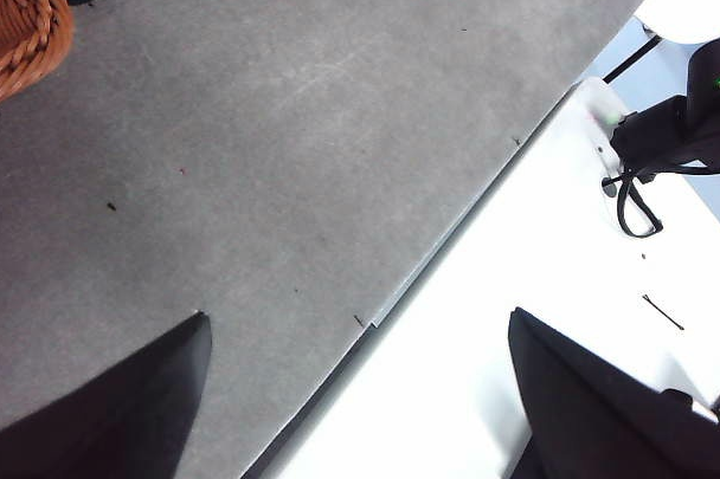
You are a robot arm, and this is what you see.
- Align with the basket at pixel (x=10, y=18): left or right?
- left
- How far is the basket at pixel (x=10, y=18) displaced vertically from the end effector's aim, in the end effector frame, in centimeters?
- 6.1 centimetres up
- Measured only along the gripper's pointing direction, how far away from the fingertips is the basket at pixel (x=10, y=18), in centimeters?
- 15.5 centimetres
